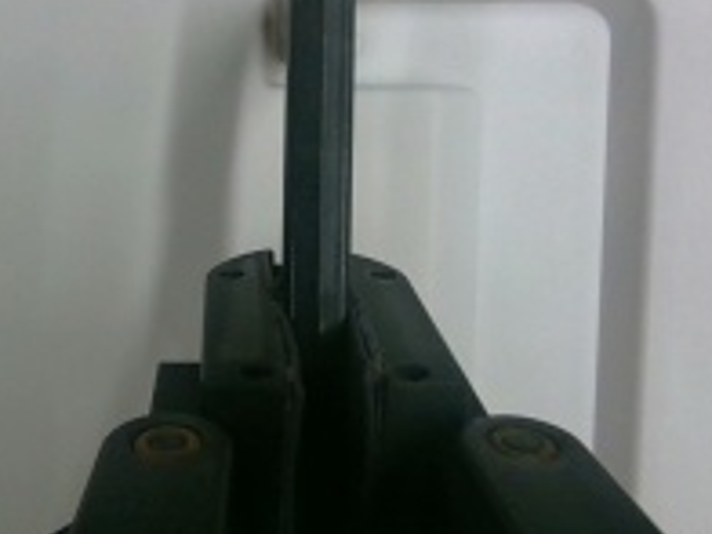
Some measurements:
Operator: How far back from the lens is the spot at [506, 470]? Round it. Tell me briefly.
Robot: It's about 7 cm away.
Operator: In this picture, how far from the camera is the spot at [121, 524]? Round it. Tell me briefly.
Robot: Depth: 6 cm.
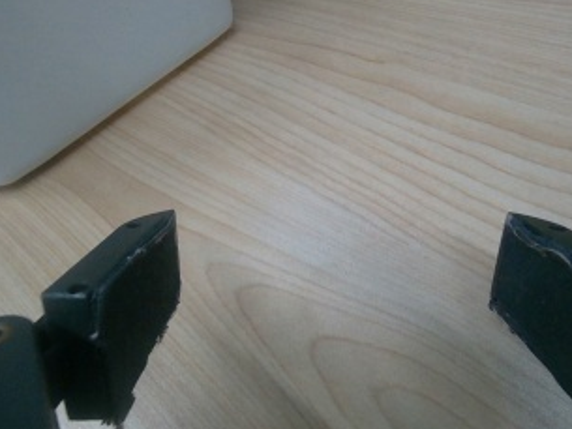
Operator: How far back from the lens is the spot at [451, 289]? Round it. Tell me briefly.
Robot: It's about 12 cm away.
Operator: In this picture, how far from the camera is the spot at [514, 407]? Round it. Tell me briefly.
Robot: Depth: 10 cm.
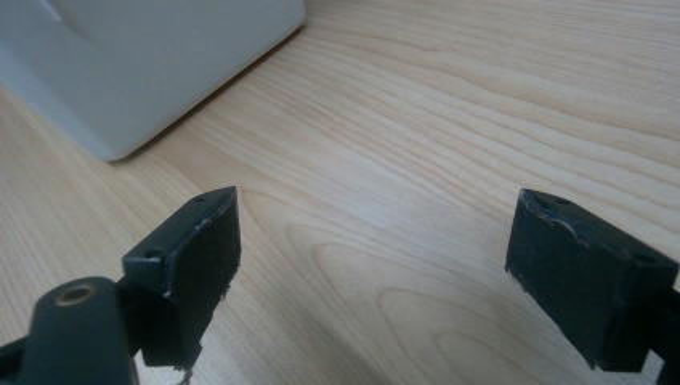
Operator: How far back from the lens is the spot at [486, 159]? Round it. Tell me briefly.
Robot: It's about 14 cm away.
Operator: In this picture, how far from the camera is the spot at [257, 217]? Round it. Tell me briefly.
Robot: Depth: 15 cm.
